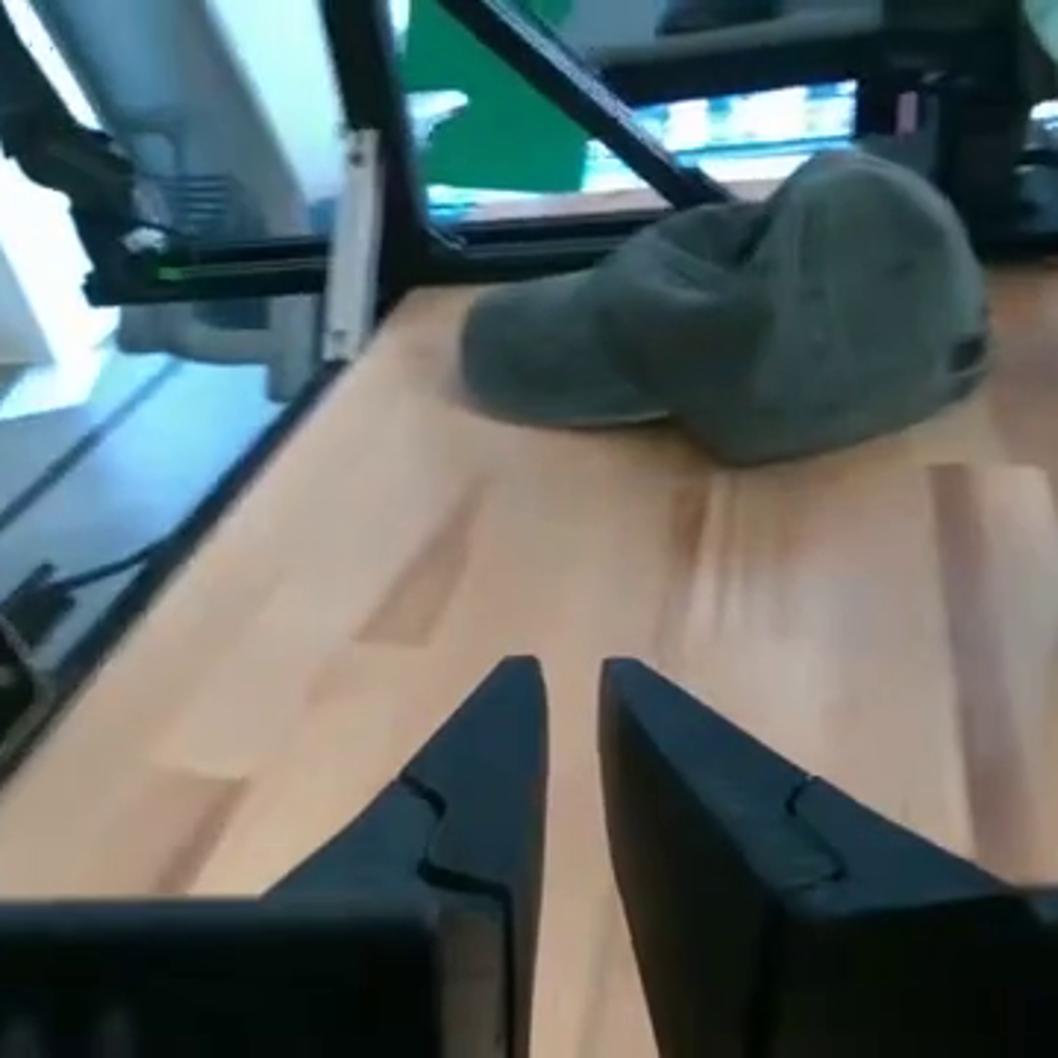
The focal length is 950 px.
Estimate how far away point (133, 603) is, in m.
0.42
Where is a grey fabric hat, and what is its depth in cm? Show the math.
Position in the image: (774, 321)
Endpoints: (533, 422), (967, 248)
Span in pixels = sqrt((967 - 533)^2 + (422 - 248)^2) = 468 px
Physical span: about 21.0 cm
Distance from the camera = focal length * physical span / span in pixels = 950 * 21.0 / 468 = 42.6 cm
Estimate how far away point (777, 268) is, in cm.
40.6
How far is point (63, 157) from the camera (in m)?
0.71
